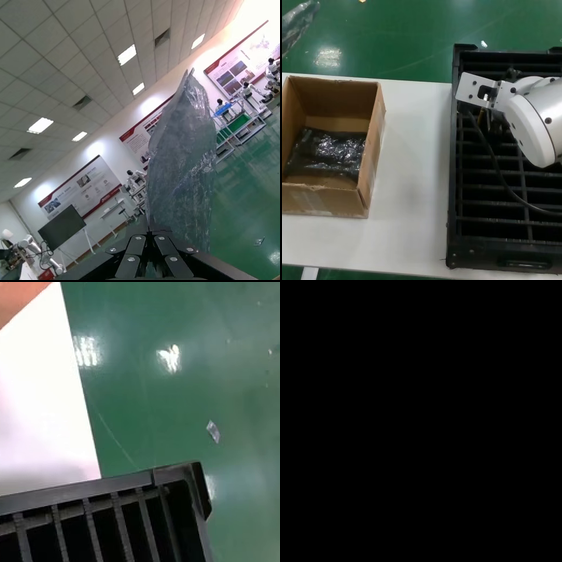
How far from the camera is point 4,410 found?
0.374m

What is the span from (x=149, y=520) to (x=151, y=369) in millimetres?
1398

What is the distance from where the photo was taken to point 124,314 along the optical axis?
5.656 ft

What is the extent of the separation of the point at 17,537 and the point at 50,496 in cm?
4.2

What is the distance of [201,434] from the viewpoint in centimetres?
191.9

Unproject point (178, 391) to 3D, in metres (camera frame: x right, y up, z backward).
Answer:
(0.156, 0.126, -1.869)

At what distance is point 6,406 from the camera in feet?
1.232

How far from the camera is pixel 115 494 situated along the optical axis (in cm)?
37.8

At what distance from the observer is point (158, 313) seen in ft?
6.242

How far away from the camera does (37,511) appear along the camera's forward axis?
0.318 metres

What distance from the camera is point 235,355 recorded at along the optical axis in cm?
232.1

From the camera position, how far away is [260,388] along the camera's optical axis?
2.440 m

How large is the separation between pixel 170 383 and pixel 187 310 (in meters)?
0.439

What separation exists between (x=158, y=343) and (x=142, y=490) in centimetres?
149.8

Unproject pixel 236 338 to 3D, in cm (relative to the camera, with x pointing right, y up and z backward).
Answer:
(49.3, 43.0, -237.5)

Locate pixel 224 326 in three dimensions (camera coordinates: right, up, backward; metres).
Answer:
(0.421, 0.481, -2.316)
